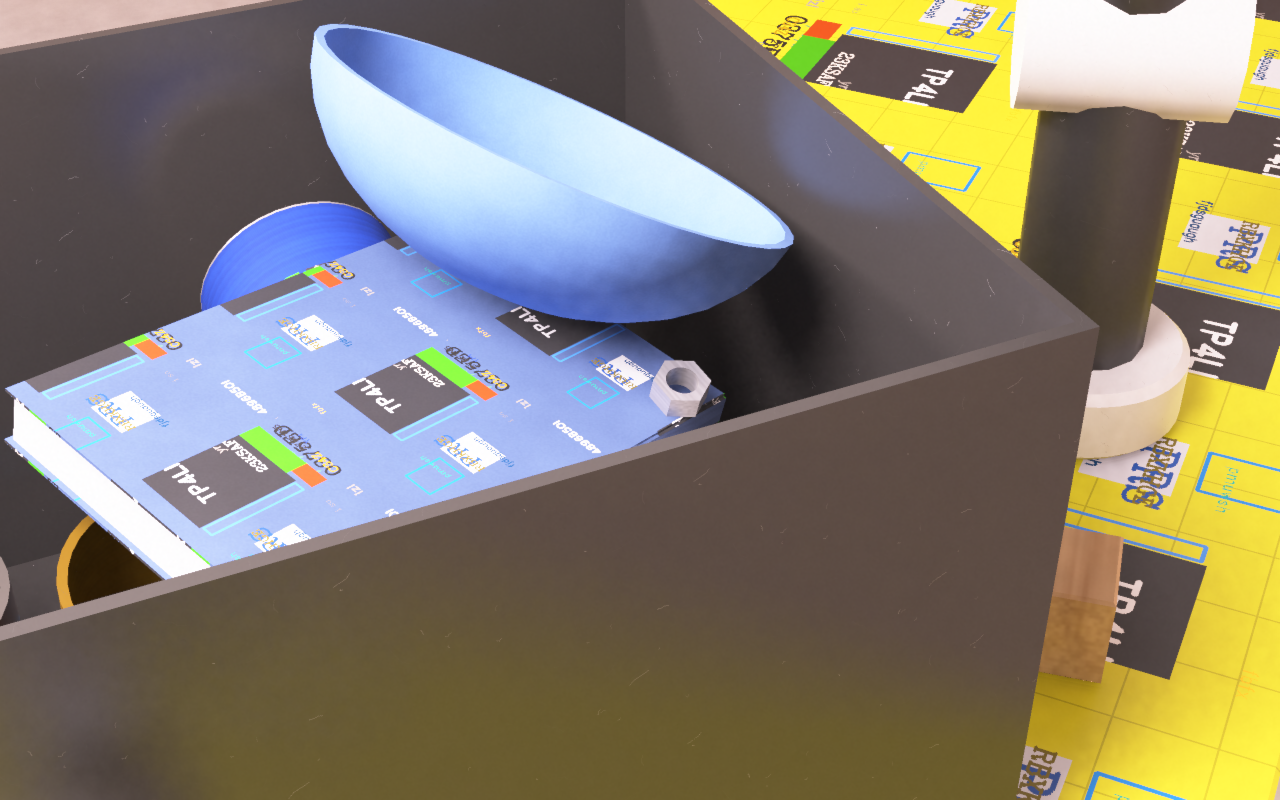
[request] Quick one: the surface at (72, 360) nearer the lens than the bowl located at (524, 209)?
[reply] Nope
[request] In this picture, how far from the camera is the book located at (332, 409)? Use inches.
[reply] 21.5
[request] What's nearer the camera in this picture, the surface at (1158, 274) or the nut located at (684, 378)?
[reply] nut located at (684, 378)
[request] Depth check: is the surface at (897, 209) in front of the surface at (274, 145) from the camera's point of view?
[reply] Yep
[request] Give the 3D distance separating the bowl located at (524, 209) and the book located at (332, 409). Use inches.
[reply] 3.3
